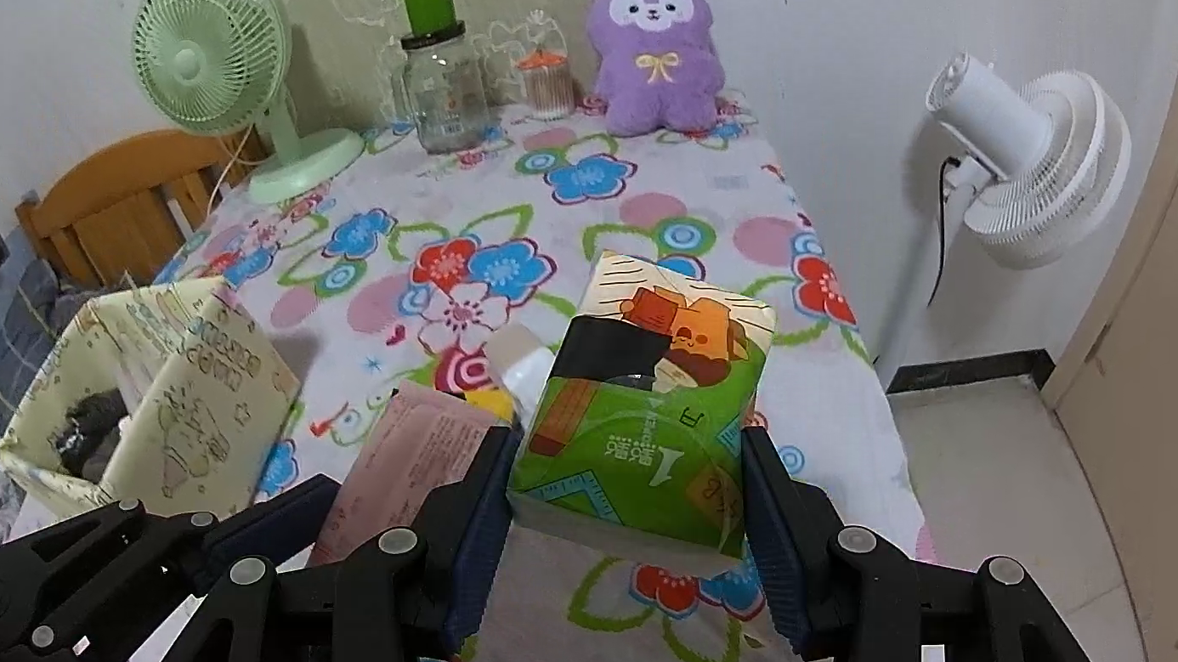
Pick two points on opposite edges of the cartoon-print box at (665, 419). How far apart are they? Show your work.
Physical size ≈ 4.4 cm
Opposite edges: (549, 382), (739, 443)
Apparent size = sqrt((739 - 549)^2 + (443 - 382)^2) = 200 px
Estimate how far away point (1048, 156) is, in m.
0.453
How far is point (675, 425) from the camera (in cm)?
11.0
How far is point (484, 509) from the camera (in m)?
0.089
